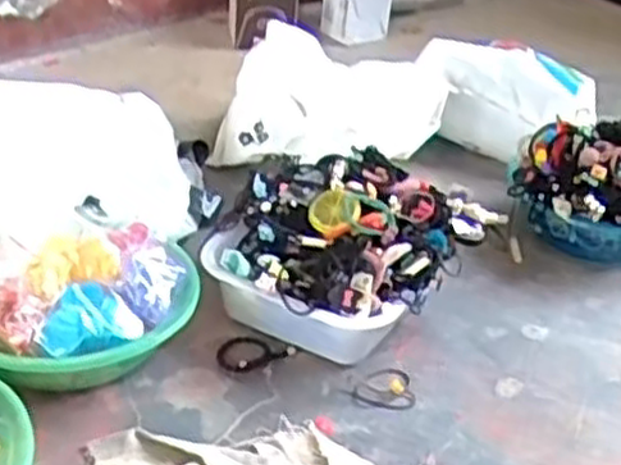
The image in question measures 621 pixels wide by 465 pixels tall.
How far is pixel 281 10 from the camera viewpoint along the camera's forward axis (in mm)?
1700

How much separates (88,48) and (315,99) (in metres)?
0.614

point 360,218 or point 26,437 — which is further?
point 360,218

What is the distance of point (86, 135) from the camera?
114.6cm

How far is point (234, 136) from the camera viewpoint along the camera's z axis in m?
1.268

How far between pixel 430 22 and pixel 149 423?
1.371 metres

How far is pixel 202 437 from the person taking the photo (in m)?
0.816

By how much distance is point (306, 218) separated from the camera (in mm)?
939

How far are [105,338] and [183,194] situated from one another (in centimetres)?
35.7

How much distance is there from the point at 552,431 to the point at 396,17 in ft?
4.199

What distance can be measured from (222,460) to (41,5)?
1056 mm

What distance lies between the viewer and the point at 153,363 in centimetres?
89.9

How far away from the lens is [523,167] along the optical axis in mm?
1117

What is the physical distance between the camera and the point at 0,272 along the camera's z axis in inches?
34.02

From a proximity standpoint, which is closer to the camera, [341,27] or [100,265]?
[100,265]

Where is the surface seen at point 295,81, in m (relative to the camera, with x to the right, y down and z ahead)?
(-0.020, -0.197, 1.211)

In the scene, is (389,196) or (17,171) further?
(17,171)

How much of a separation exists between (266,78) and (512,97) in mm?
354

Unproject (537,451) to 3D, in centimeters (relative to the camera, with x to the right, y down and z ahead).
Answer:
(20.6, 19.9, 82.9)

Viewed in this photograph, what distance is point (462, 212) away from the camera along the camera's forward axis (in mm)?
996

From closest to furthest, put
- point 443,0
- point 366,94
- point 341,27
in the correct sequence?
point 366,94 < point 341,27 < point 443,0

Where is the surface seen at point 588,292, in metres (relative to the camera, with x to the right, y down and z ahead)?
(0.323, 0.070, 1.061)

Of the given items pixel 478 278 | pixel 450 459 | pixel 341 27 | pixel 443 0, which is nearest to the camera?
pixel 450 459
